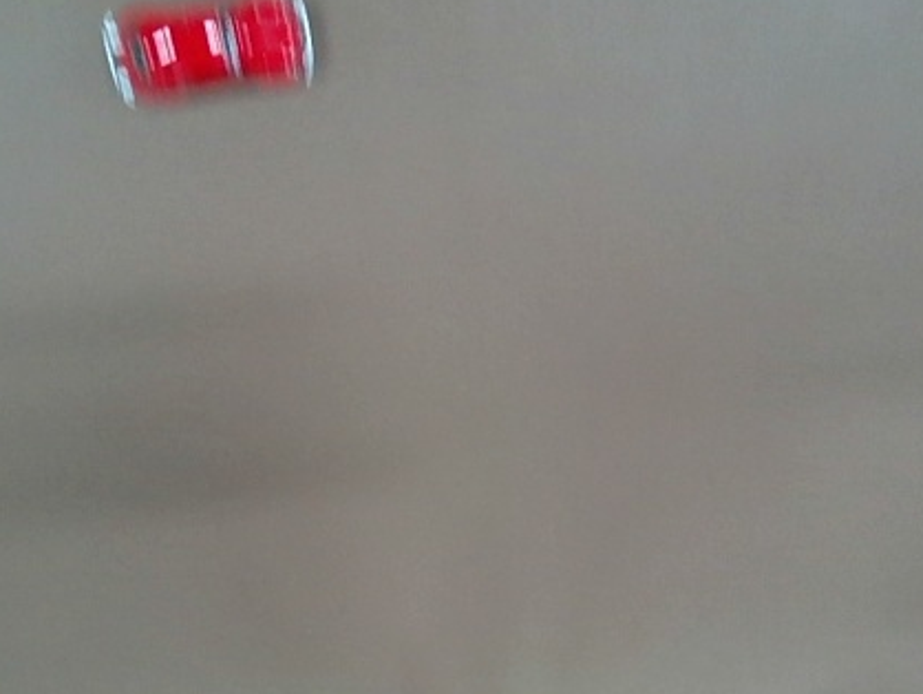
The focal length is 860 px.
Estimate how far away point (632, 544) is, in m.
0.621
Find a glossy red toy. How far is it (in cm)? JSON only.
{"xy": [168, 54], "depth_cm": 48.8}
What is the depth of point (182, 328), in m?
0.556
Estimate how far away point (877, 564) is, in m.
0.630
